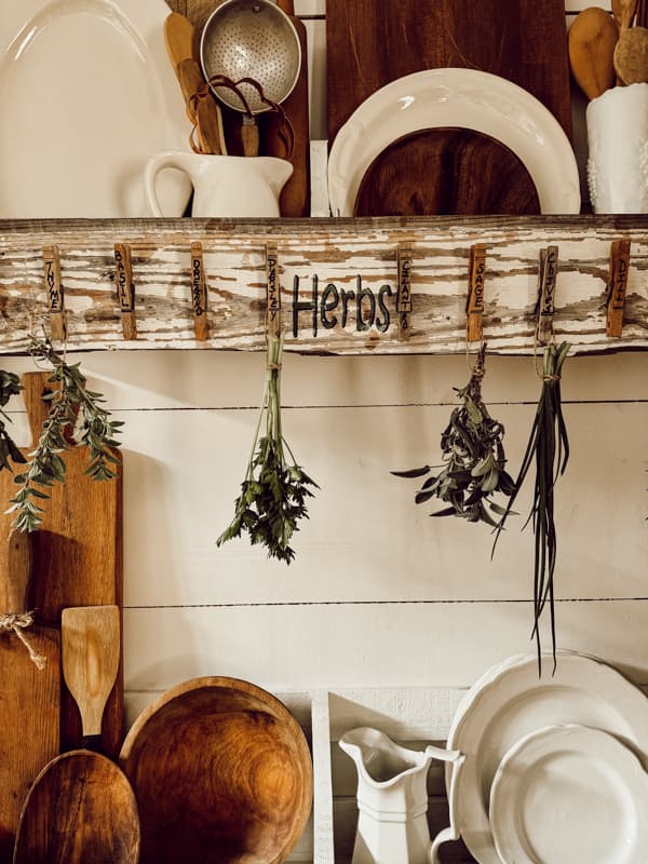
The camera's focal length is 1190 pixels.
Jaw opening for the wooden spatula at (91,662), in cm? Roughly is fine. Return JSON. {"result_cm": 5}
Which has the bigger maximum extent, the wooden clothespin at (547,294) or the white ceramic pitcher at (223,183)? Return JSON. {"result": "white ceramic pitcher"}
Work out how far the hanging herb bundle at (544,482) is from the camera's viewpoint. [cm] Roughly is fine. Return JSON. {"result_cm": 94}
